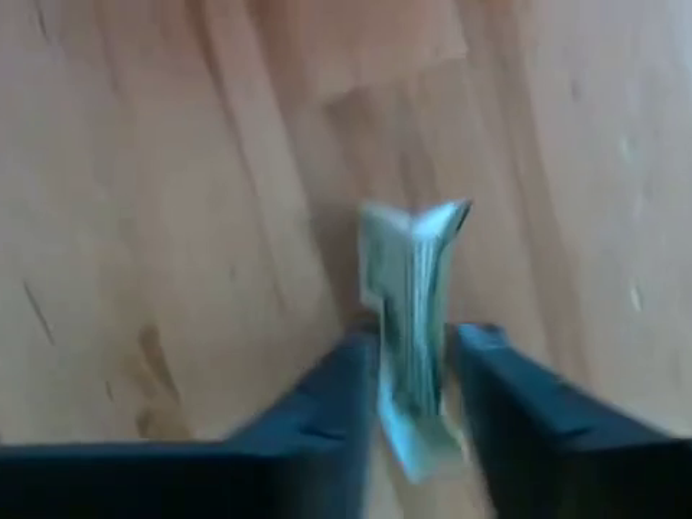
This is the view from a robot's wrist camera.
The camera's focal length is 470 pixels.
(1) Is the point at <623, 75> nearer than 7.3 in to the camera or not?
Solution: Yes
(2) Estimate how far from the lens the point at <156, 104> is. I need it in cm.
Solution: 9.8
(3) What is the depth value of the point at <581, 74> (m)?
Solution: 0.090
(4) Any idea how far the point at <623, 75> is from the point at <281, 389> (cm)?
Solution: 9.5
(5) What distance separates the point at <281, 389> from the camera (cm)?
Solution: 10.3
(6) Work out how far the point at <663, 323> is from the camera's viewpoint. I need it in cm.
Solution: 9.4
